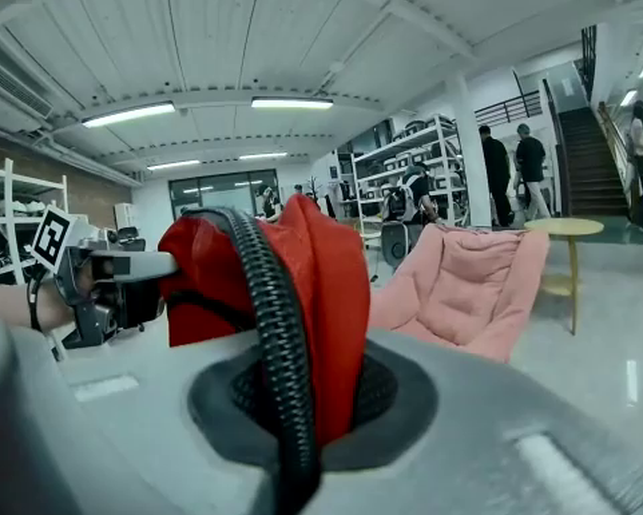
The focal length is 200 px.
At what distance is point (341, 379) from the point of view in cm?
8.9

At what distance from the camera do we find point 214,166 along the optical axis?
4.26m

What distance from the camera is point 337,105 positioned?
2.81m

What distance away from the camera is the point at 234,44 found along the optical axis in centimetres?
129.7

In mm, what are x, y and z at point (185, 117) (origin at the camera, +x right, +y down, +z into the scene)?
(-2278, -2231, 2431)

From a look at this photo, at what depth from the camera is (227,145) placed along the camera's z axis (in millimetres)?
3808

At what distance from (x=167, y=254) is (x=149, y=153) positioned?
509.6 cm

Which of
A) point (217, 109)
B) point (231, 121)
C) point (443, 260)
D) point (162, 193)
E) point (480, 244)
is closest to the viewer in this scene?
point (480, 244)

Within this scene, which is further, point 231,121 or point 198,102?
point 231,121

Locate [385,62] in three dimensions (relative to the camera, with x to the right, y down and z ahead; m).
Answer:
(0.925, -2.617, 1.930)

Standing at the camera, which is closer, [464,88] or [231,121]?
[464,88]

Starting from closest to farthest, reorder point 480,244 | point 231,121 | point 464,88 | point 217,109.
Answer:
point 480,244, point 464,88, point 217,109, point 231,121

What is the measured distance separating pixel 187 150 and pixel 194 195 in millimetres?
1126

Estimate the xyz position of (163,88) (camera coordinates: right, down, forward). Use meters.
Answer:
(-2.051, -2.066, 1.612)

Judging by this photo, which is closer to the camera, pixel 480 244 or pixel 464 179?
pixel 480 244

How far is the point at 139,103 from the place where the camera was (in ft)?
5.25

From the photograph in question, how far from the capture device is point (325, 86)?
2.44m

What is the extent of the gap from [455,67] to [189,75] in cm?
360.1

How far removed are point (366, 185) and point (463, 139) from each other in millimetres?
1976

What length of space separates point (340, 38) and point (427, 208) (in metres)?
2.13

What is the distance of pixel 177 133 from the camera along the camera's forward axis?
2873 mm

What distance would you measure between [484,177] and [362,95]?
7.952 ft

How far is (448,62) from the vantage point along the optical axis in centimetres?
179.6
